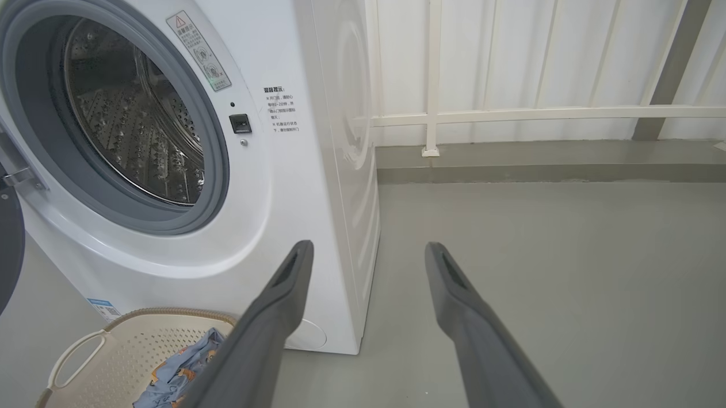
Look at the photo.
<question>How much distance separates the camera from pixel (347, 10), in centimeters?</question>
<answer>Approximately 39.7 cm.</answer>
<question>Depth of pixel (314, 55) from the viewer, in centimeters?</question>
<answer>Its depth is about 28.0 cm.</answer>
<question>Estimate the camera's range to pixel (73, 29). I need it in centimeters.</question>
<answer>I'd say 34.8 cm.</answer>
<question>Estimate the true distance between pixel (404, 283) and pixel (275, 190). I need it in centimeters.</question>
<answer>I'd say 44.5 cm.</answer>
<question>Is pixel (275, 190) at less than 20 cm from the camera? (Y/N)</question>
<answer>N</answer>
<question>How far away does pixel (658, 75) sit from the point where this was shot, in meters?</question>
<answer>It's 0.893 m away.</answer>
